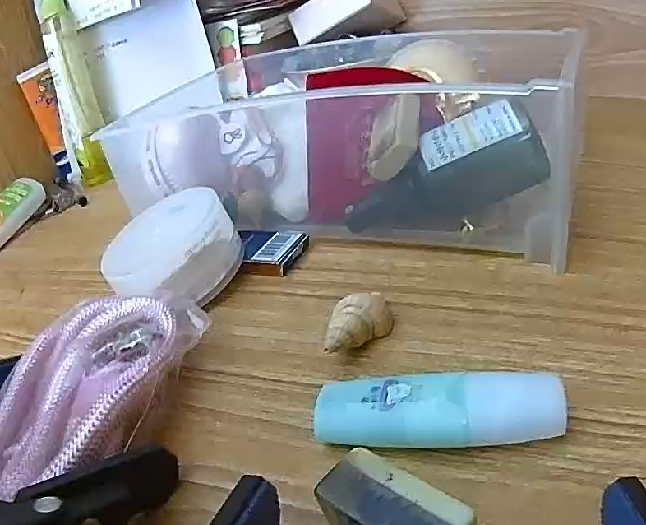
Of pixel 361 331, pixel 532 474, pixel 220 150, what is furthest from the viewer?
pixel 220 150

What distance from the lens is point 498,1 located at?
0.38 meters

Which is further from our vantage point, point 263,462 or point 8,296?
point 8,296

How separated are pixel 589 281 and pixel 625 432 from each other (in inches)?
2.99

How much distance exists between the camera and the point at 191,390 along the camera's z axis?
18.1 centimetres

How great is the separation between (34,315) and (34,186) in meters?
0.22

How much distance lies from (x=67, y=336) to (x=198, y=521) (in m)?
0.10

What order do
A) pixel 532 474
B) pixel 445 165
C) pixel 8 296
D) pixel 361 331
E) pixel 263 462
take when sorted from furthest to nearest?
pixel 8 296 > pixel 445 165 > pixel 361 331 > pixel 263 462 > pixel 532 474

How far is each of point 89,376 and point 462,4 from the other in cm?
40.4

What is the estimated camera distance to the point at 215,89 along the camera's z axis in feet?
1.20

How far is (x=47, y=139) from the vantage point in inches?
18.99

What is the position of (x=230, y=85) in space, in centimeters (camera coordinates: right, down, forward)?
(-7.7, -14.0, 38.1)

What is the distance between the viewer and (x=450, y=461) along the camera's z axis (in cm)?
12.9

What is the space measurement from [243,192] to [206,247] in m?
0.04

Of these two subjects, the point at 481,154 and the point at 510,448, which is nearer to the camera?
the point at 510,448

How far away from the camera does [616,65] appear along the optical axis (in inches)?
14.29

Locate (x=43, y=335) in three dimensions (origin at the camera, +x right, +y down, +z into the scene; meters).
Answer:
(-0.121, 0.024, 0.193)

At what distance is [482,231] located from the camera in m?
0.20

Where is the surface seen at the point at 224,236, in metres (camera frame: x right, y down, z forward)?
(-0.044, -0.012, 0.224)

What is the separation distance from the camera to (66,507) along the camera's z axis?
0.10 metres

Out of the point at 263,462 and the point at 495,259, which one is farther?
the point at 495,259

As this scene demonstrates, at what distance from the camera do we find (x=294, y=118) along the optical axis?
0.21m

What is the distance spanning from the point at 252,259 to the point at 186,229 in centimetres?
3.6
